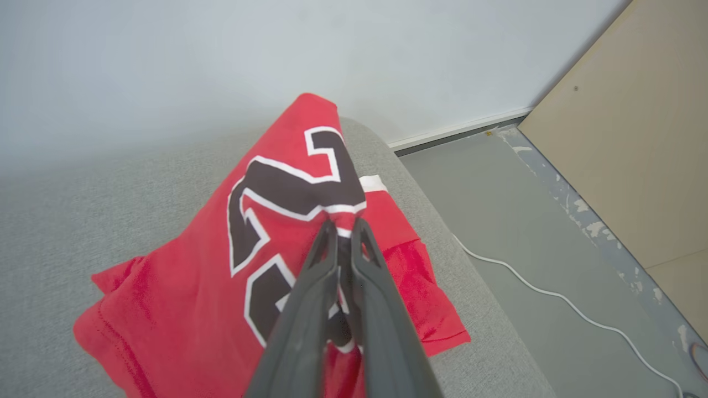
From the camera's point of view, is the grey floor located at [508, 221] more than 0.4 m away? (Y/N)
Y.
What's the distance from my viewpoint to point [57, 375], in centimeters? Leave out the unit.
16.2
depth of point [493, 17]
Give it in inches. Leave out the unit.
19.6
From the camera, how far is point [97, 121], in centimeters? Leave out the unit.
33.4
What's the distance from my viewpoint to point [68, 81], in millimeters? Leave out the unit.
285
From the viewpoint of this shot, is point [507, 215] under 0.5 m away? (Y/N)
N.
